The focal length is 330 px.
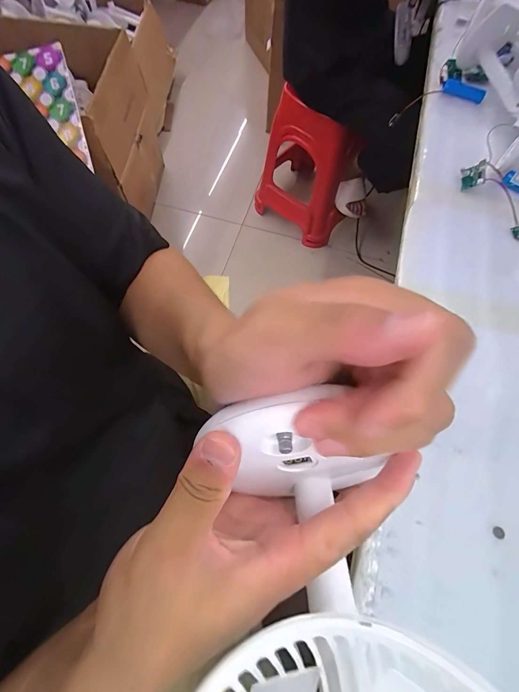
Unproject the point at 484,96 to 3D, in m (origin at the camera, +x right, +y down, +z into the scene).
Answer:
(0.363, -0.401, 0.520)

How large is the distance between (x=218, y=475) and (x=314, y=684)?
0.080 meters

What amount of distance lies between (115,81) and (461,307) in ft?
4.715

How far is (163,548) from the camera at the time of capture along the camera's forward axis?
0.408ft

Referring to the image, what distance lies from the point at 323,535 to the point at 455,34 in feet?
2.484

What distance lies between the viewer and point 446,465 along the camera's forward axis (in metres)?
0.323

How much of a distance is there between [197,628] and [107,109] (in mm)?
1581

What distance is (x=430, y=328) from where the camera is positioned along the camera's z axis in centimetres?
9.0

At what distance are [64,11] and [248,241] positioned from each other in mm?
1380

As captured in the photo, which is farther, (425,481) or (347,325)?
(425,481)

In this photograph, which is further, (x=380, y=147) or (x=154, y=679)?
(x=380, y=147)

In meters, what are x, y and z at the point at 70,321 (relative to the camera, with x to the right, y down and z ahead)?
(-0.122, -0.016, 0.213)

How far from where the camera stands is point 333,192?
4.516ft

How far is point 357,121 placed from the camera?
3.037 ft

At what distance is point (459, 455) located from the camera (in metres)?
0.327

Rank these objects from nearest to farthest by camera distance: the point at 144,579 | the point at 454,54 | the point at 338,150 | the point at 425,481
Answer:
the point at 144,579, the point at 425,481, the point at 454,54, the point at 338,150

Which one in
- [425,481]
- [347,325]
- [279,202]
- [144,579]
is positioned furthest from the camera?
[279,202]

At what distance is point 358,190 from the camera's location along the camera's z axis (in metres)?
1.226

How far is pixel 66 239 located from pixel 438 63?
768 millimetres

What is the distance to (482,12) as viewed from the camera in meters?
0.415

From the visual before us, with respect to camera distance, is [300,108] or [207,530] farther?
[300,108]

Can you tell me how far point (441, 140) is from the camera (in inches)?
23.98

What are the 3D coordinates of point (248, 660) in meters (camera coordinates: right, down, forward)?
(-0.004, 0.117, 0.124)
